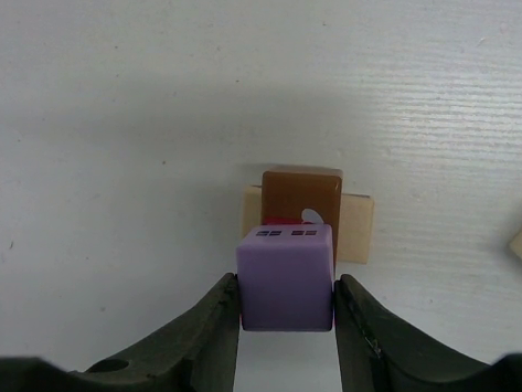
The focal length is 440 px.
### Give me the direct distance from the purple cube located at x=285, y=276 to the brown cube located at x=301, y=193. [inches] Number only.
1.5

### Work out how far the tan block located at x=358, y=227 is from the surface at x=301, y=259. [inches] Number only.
2.5

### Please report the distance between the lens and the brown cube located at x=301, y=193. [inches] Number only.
6.4

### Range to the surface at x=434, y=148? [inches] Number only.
7.5

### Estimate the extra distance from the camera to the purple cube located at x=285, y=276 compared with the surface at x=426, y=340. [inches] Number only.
2.0

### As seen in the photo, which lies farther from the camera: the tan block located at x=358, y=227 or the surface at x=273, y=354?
surface at x=273, y=354

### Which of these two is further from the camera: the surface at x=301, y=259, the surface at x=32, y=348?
surface at x=32, y=348

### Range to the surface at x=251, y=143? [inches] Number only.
8.1

